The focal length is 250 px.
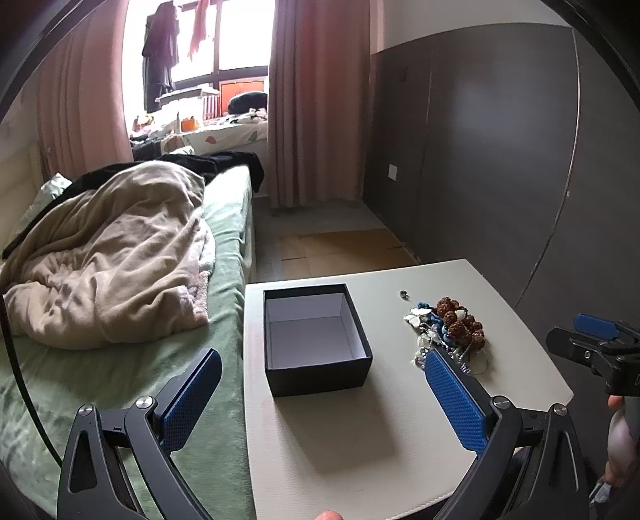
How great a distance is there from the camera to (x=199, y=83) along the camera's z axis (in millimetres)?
1608

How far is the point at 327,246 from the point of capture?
4.306 ft

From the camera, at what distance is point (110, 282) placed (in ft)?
0.881

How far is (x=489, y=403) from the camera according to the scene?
0.199ft

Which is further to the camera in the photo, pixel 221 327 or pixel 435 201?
pixel 435 201

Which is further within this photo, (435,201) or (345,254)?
(345,254)

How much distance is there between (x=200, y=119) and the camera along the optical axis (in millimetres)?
1694

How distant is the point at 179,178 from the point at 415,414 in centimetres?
69.7

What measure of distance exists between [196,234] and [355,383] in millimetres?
444

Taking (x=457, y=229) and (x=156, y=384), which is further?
(x=457, y=229)

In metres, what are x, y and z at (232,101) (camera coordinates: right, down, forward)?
(-0.651, -1.281, 1.365)

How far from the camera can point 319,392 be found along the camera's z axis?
24.5cm

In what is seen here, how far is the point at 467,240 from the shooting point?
83.4 centimetres

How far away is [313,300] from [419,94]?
1.180 metres

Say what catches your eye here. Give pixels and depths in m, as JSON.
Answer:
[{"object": "empty black box", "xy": [316, 340], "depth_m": 0.302}, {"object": "table", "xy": [360, 460], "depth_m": 0.185}]

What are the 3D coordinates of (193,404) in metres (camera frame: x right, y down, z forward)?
(-0.048, 0.047, 0.074)

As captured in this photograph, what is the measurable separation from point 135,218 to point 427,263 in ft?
3.810

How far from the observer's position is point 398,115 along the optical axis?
108.8cm
